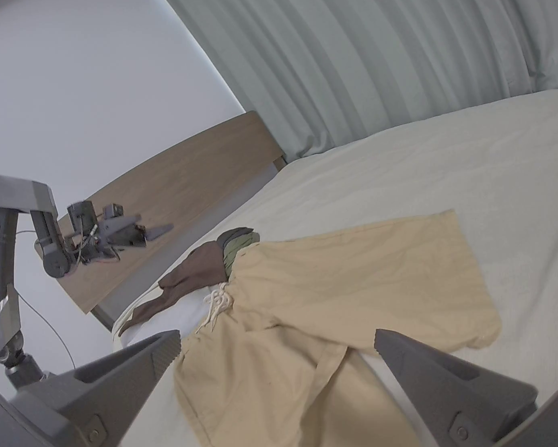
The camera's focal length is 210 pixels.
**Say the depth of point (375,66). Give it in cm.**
Roughly 82.6 centimetres from the viewpoint.

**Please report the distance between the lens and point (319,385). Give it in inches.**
7.0 inches.

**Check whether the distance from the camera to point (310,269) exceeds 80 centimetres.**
no

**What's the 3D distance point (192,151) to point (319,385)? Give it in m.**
It comes to 1.194 metres.

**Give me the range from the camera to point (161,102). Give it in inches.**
40.9 inches, roughly.

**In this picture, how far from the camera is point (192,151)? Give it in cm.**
I'd estimate 108.6 centimetres.

